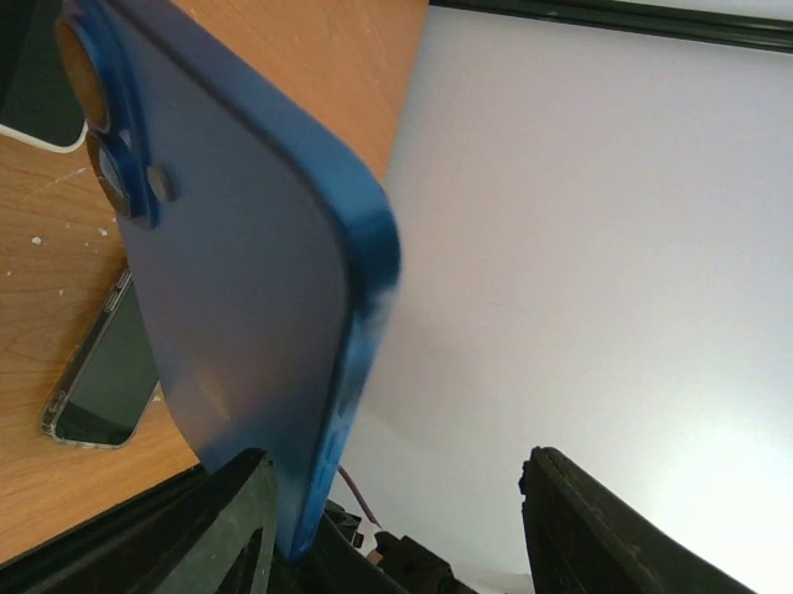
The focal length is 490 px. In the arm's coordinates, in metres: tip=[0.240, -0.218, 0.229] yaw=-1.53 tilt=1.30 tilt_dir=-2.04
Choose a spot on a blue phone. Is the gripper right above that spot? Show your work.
Blue phone: pixel (257, 225)
Where the gripper would land: (244, 426)
Error right in the image ≈ 0.005 m
Error up in the image ≈ 0.058 m
Image right, in the arm's axes = (cos(yaw), sin(yaw)) = (cos(-1.53), sin(-1.53)) = (0.041, -0.999)
Image up, in the arm's axes = (-sin(yaw), cos(yaw)) = (0.999, 0.041)
Move = error right × image right + error up × image up = 0.005 × (0.041, -0.999) + 0.058 × (0.999, 0.041) = (0.058, -0.003) m
Goal = tip + move = (0.240, -0.218) + (0.058, -0.003) = (0.298, -0.221) m
Distance to move = √(0.058² + (-0.003)²) = 0.058 m
Lined up (within 0.02 m)? 0.058 ≥ 0.02, so no
